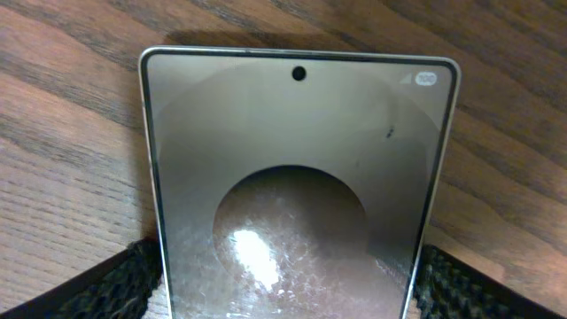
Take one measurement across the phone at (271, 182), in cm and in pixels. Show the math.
True span ≈ 8.4 cm
Edge pixels: (152, 181), (435, 184)
Apparent span = sqrt((435 - 152)^2 + (184 - 181)^2) = 283 px
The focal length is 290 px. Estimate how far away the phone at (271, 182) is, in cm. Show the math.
Depth = focal length * true span / apparent span = 290 * 8.4 / 283 = 8.6 cm
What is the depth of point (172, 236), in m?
0.089
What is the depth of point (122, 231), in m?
0.092
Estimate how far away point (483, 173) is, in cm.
8.8
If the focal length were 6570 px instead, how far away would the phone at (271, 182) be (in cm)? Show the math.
Depth = focal length * true span / apparent span = 6570 * 8.4 / 283 = 195.0 cm
